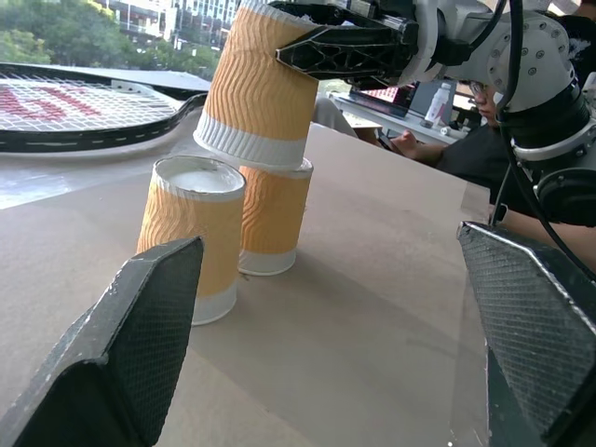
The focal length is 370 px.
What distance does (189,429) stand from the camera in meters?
0.170

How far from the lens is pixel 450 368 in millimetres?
252

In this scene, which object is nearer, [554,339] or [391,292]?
[554,339]

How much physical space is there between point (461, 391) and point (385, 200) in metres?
0.306

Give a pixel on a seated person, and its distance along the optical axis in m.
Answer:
(470, 153), 0.986 m

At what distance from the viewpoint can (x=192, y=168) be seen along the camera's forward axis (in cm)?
22.2

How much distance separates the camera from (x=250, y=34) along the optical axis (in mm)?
214

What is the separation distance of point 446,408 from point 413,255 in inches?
7.30

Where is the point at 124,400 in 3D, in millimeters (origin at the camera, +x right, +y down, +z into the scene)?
(-29, 29, 61)

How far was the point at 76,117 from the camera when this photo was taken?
0.420 meters

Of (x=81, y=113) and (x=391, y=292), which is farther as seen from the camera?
(x=81, y=113)

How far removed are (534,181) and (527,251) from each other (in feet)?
1.035

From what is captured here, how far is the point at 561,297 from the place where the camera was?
63 millimetres

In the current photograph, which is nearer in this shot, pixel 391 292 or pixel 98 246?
pixel 98 246

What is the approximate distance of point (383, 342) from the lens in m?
0.258

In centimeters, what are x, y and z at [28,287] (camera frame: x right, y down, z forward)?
(-16.0, 3.5, 21.3)

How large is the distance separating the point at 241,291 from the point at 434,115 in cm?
159.1

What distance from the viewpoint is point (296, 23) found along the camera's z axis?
0.207 m
